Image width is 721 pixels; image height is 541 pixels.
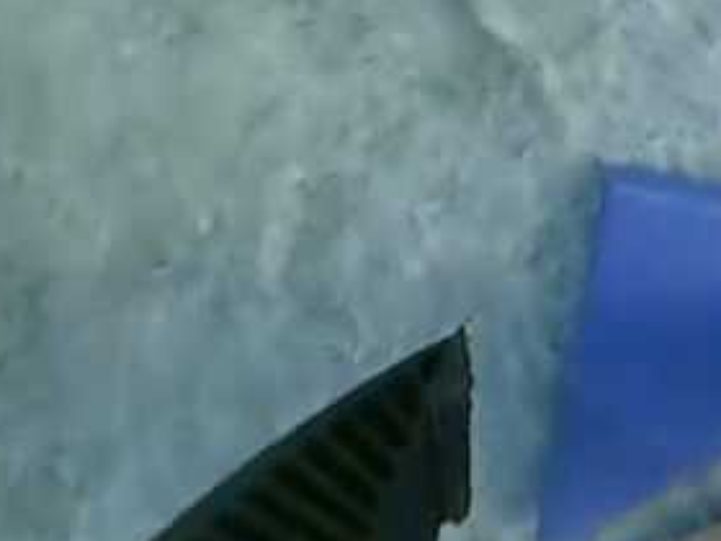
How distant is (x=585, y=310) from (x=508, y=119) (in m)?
0.024

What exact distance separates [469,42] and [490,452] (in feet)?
0.167

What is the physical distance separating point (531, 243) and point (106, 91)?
55 mm

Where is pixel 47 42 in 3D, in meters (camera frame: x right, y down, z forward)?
(-0.037, -0.028, 0.145)

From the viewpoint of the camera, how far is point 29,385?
15.9 cm

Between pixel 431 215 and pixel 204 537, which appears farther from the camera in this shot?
pixel 431 215

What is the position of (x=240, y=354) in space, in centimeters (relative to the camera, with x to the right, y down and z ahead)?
(-1.5, 1.0, 15.0)

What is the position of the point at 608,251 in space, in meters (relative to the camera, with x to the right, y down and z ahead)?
(0.027, -0.002, 0.126)

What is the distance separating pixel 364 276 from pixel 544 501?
0.034 meters

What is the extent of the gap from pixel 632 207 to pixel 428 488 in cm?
3.7

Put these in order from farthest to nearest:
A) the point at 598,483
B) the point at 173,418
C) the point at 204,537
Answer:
the point at 173,418 → the point at 598,483 → the point at 204,537

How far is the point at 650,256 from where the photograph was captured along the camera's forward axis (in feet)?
0.411

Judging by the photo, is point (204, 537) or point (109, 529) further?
point (109, 529)

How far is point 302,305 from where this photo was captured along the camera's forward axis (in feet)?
0.480

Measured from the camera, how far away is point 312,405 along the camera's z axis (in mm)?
150

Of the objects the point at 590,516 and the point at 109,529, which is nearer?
the point at 590,516

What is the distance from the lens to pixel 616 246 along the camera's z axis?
126 millimetres

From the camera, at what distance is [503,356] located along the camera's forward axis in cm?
14.2

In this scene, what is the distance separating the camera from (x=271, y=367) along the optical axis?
0.150 metres

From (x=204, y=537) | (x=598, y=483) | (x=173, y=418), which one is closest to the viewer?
(x=204, y=537)

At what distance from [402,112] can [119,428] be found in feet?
0.186

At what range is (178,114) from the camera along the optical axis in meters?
0.143

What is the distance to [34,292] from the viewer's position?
0.508 ft
